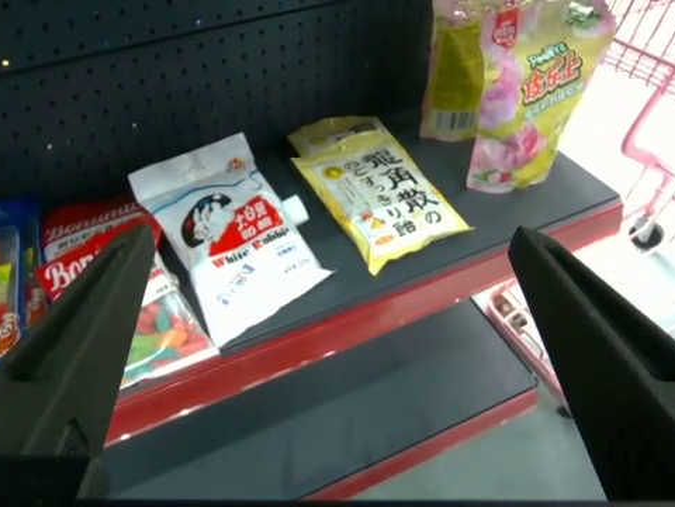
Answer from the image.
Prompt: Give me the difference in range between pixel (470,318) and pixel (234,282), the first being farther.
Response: 0.468 m

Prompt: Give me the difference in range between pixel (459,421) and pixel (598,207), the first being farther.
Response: 0.209 m

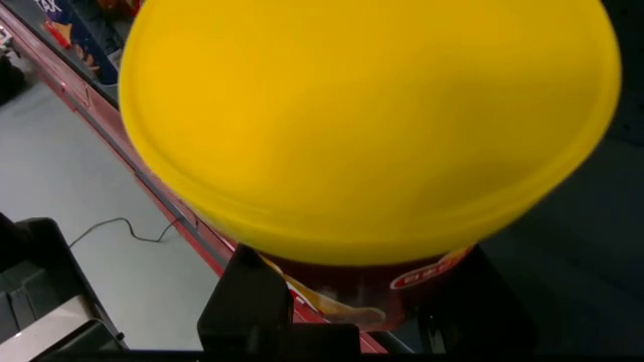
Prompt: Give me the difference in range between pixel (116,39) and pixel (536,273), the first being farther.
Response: 0.248 m

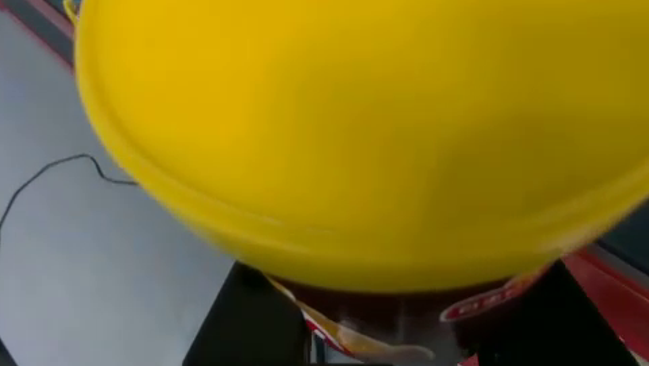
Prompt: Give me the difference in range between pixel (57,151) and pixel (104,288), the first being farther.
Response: 0.255 m

